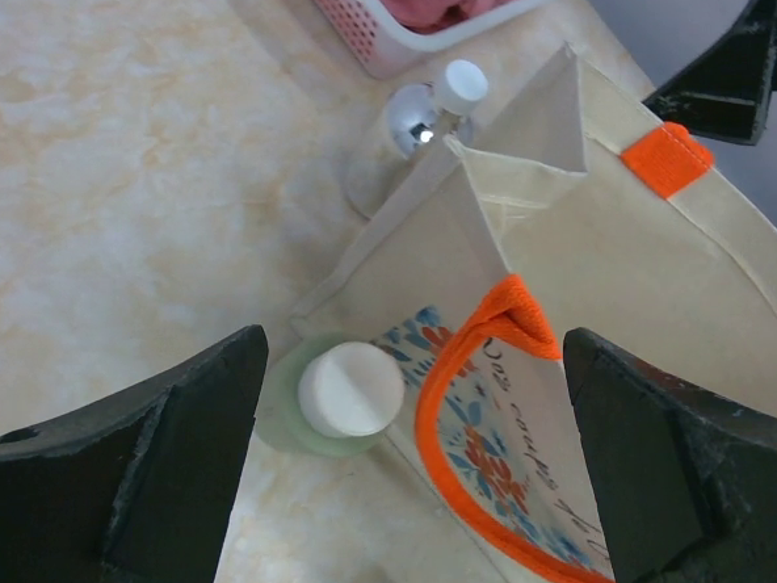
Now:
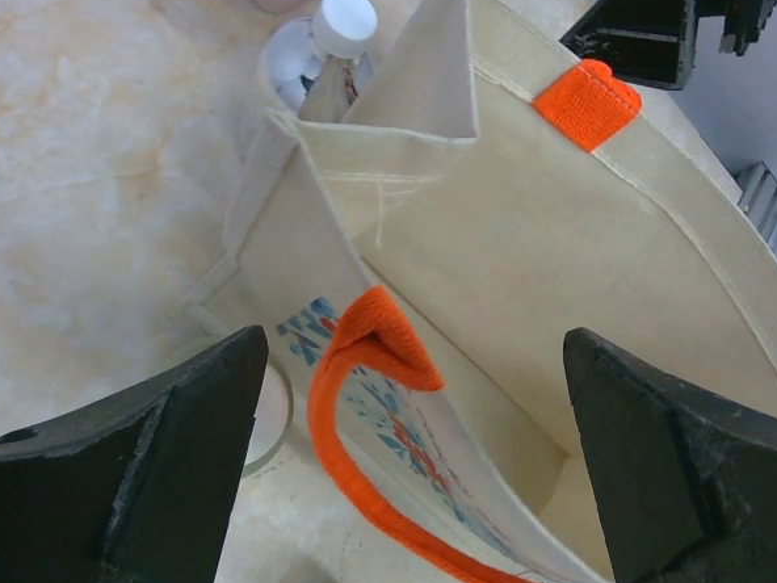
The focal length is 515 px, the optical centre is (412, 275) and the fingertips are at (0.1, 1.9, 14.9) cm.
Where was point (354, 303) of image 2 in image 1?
[497, 285]
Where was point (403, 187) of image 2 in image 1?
[519, 211]
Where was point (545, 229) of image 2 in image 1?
[619, 267]
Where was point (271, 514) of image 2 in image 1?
[347, 517]
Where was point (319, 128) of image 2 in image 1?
[477, 153]
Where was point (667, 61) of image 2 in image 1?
[743, 121]
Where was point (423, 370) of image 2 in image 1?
[548, 342]
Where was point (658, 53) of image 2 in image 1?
[736, 114]
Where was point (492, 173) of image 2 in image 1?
[577, 215]
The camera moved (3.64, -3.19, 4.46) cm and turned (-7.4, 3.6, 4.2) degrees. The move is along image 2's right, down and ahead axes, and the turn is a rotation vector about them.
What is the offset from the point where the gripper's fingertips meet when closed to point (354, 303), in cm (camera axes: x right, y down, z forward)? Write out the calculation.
Match in image 1: (497, 285)
Lens distortion: small
Corrected for the turn = (497, 285) rotated by (7.4, -3.6, -4.2) degrees = (463, 213)
Disparity in x = 463 − 354 = 109 px
Pixels from centre = 463 − 412 = 51 px
Depth = (focal length × move right − pixels from centre × move ahead) / disparity = (515 × 3.64 − 51 × 4.46) / 109 = (1874.6 − 227.46) / 109 = 1647.14 / 109 = 15.1 cm
Right of the camera = (x − centre x) × depth / focal length = (354 − 412) × 15.1 / 515 = -1.7 cm
Down from the camera = (y − centre y) × depth / focal length = (303 − 275) × 15.1 / 515 = 0.8 cm
From the fingertips = (right, down, depth) − fingertips = (-1.7, 0.8, 15.1) − (0.1, 1.9, 14.9) = (-1.8, -1.1, 0.2) cm
Between the fingers? maybe
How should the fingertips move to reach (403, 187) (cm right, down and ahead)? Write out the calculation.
Match in image 1: (519, 211)
Lens distortion: small
Corrected for the turn = (519, 211) rotated by (7.4, -3.6, -4.2) degrees = (480, 136)
Disparity in x = 480 − 403 = 77 px
Pixels from centre = 480 − 412 = 68 px
Depth = (focal length × move right − pixels from centre × move ahead) / disparity = (515 × 3.64 − 68 × 4.46) / 77 = (1874.6 − 303.28) / 77 = 1571.32 / 77 = 20.4 cm
Right of the camera = (x − centre x) × depth / focal length = (403 − 412) × 20.4 / 515 = -0.4 cm
Down from the camera = (y − centre y) × depth / focal length = (187 − 275) × 20.4 / 515 = -3.5 cm
From the fingertips = (right, down, depth) − fingertips = (-0.4, -3.5, 20.4) − (0.1, 1.9, 14.9) = (-0.5, -5.4, 5.5) cm
Between the fingers? no
